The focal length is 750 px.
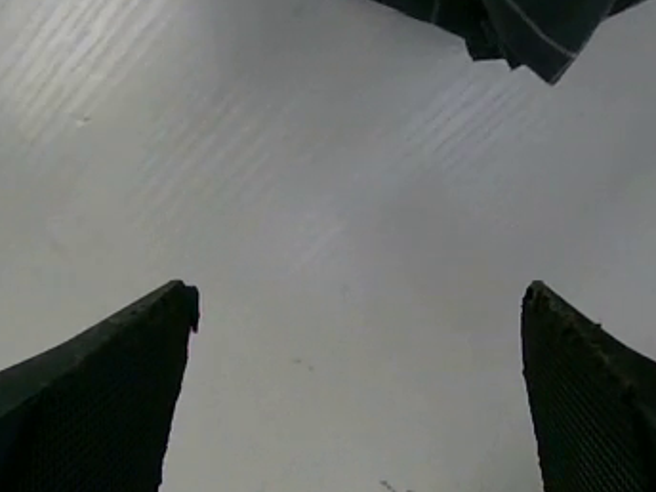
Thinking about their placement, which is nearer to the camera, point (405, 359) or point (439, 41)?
point (439, 41)

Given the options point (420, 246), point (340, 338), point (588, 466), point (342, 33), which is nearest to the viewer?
point (588, 466)

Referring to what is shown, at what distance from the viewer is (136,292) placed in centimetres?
28.6

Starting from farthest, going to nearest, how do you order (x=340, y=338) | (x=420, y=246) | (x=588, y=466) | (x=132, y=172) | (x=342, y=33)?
1. (x=340, y=338)
2. (x=420, y=246)
3. (x=132, y=172)
4. (x=342, y=33)
5. (x=588, y=466)

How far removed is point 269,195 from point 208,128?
32 mm

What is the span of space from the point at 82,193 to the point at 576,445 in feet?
0.666

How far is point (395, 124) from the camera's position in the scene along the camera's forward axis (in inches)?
10.06

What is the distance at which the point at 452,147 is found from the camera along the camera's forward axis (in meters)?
0.262

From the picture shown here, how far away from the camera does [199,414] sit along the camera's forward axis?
321 mm

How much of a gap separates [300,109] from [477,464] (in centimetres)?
19.7

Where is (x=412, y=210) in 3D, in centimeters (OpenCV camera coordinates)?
(3.1, -1.3, 27.4)

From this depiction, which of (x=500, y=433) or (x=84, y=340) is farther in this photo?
(x=500, y=433)

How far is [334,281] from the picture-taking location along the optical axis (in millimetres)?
289

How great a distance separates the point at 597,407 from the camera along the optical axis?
93mm

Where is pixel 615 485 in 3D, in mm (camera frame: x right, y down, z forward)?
(34, 28, 87)

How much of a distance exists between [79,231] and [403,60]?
0.128 m

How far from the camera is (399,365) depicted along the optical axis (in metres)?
0.315

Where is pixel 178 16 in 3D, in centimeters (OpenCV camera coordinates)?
(-4.6, -7.1, 23.1)

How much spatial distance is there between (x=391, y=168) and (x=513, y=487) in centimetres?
18.8

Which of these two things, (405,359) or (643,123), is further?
(405,359)

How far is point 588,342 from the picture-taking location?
0.356 ft

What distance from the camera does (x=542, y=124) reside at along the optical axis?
0.260 metres
